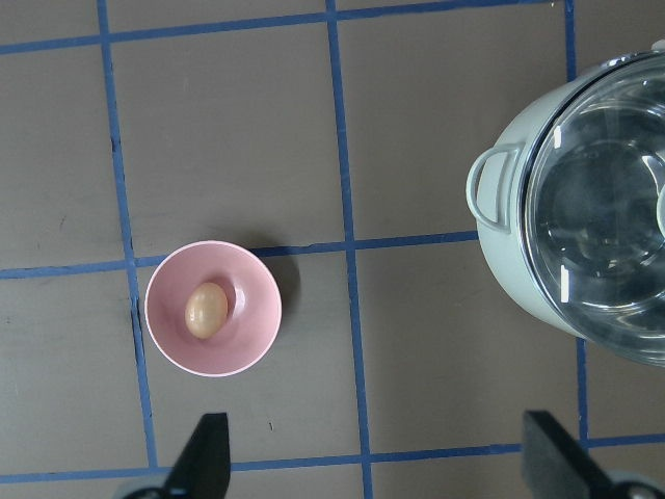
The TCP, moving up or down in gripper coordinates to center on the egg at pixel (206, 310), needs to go 3.7 centimetres down.
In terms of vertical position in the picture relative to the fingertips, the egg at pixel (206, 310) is further up.
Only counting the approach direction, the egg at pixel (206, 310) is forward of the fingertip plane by 32.7 centimetres.
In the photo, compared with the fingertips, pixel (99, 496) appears lower.
